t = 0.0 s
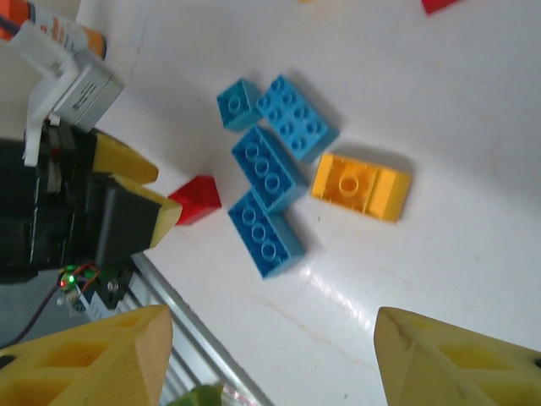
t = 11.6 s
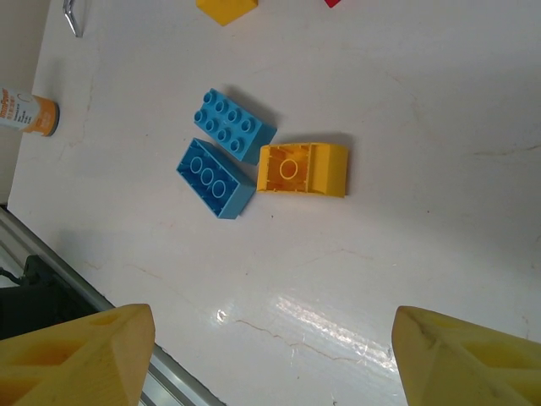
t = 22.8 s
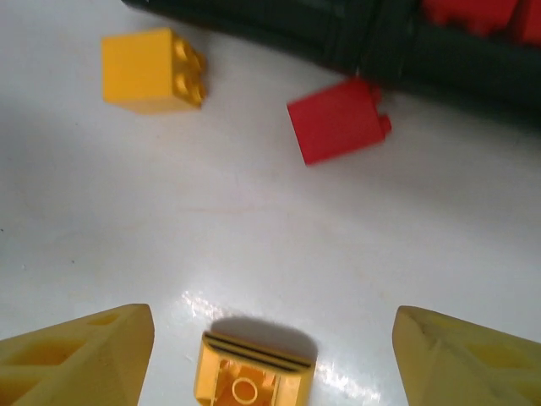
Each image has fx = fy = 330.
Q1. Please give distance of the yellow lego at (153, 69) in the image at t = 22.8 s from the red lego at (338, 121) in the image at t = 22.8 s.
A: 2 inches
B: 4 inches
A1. B

